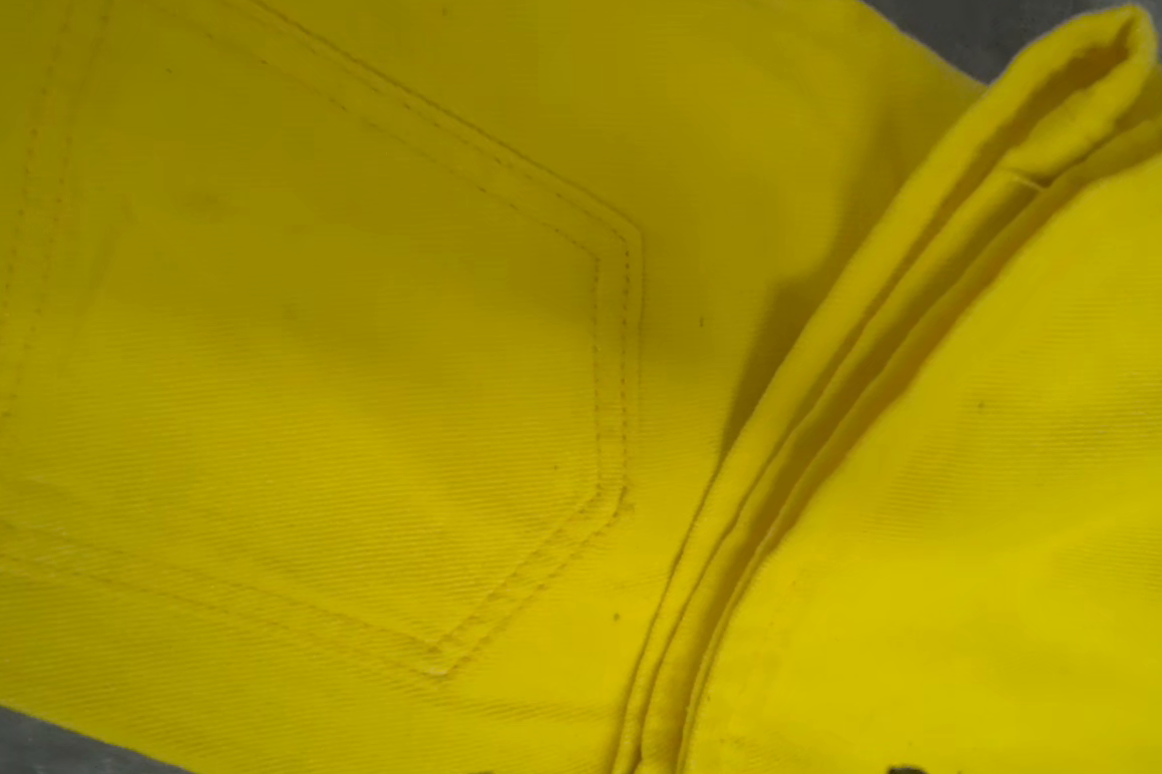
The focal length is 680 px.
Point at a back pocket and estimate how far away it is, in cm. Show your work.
Location: (296, 413)
Edges: (227, 615), (396, 84)
Span in pixels = sqrt((396 - 227)^2 + (615 - 84)^2) = 557 px
Physical span: about 12.0 cm
Depth = focal length * physical span / span in pixels = 680 * 12.0 / 557 = 14.6 cm
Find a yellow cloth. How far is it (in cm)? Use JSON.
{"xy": [409, 343], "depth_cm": 15.1}
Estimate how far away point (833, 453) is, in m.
0.156
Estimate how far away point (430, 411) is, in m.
0.154
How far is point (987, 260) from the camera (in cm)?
14.9
